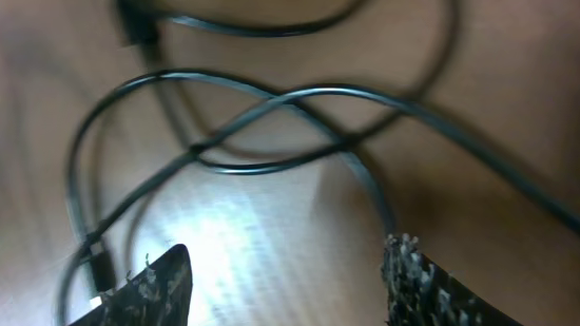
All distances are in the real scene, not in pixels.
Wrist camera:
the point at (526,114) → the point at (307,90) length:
0.086 meters
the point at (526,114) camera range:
0.133 meters
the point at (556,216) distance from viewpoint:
0.133 meters
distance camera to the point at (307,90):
0.149 meters
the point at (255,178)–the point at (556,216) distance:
0.120 meters
